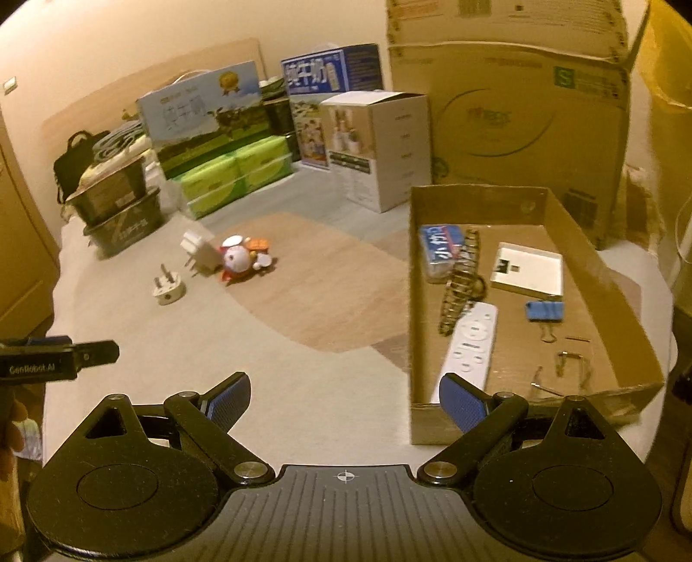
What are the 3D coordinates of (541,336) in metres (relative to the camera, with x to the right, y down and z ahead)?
(0.200, 0.037, 0.284)

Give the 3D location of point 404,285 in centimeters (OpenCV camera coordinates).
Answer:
(7.1, -1.7, 37.4)

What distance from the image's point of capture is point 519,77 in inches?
12.27

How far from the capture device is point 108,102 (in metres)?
1.056

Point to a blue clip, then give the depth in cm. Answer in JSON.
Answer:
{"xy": [545, 310], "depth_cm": 28.9}

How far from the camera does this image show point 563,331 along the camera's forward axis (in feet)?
0.918

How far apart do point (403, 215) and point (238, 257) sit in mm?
259

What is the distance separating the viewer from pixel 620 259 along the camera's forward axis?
1.123 feet

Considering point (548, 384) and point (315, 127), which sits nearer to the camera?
point (548, 384)

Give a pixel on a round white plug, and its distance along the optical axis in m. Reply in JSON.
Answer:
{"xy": [169, 288], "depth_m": 0.411}

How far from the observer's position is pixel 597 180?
0.312m

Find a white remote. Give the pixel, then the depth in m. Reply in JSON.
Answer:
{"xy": [469, 346], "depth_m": 0.275}

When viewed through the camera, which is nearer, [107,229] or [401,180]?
[401,180]

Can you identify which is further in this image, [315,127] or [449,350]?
[315,127]

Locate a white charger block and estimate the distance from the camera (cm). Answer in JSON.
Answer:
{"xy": [200, 255], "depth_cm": 42.6}

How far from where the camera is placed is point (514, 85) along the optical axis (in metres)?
0.325

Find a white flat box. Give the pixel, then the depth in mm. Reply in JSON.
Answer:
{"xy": [529, 273], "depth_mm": 348}

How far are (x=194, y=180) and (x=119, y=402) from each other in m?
0.607

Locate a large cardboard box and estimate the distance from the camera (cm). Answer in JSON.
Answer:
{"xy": [519, 95], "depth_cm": 32.9}

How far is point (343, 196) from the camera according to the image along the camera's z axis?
1.863 feet

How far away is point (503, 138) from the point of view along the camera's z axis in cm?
39.3

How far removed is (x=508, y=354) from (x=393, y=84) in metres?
0.486

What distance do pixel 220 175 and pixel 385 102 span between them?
0.369 metres
